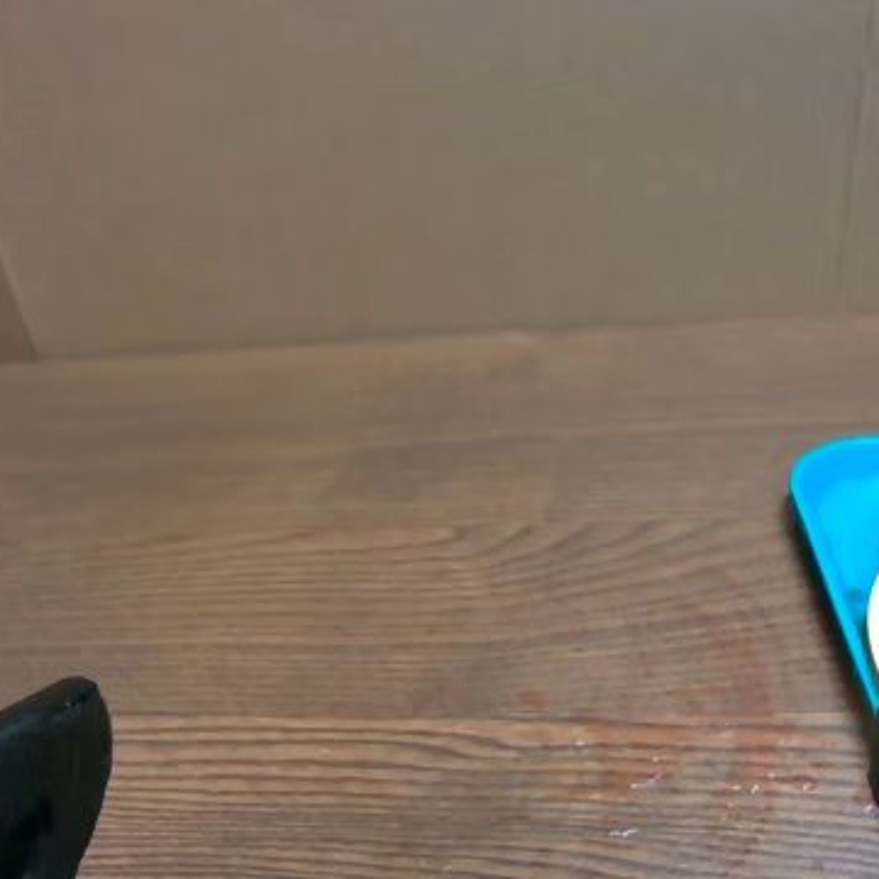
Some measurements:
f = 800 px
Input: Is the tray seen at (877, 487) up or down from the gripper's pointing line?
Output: Down.
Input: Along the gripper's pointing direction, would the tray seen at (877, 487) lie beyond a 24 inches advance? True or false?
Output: False.
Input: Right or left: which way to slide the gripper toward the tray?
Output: Right.
